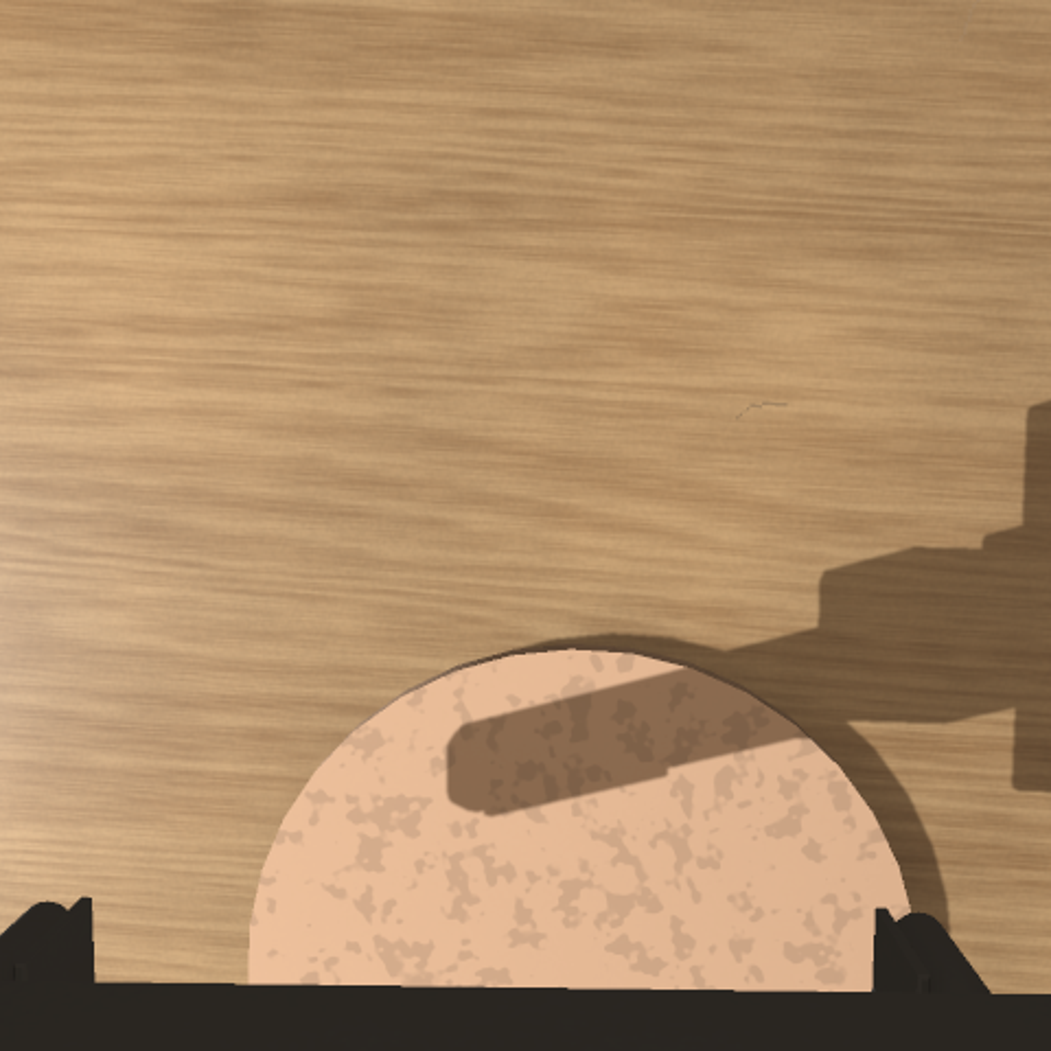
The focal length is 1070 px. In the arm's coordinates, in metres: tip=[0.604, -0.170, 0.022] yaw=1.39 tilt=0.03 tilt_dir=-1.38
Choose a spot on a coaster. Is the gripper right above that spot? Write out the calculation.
Coaster: at (576, 839)
Where the gripper would land: (504, 851)
Offset right in the image ~ 0.011 m
Offset up in the image ~ 0.002 m
Image right, in the arm's axes = (cos(yaw), sin(yaw)) = (cos(1.39), sin(1.39)) = (0.180, 0.984)
Image up, in the arm's axes = (-sin(yaw), cos(yaw)) = (-0.984, 0.180)
Move = offset right * image right + offset up * image up = 0.011 * (0.180, 0.984) + 0.002 * (-0.984, 0.180) = (0.000, 0.011) m
Goal = tip + move = (0.604, -0.170) + (0.000, 0.011) = (0.604, -0.159) m
Length of the move = sqrt(0.000**2 + 0.011**2) = 0.011 m
Lined up (within 0.02 m)? 0.011 < 0.02, so yes
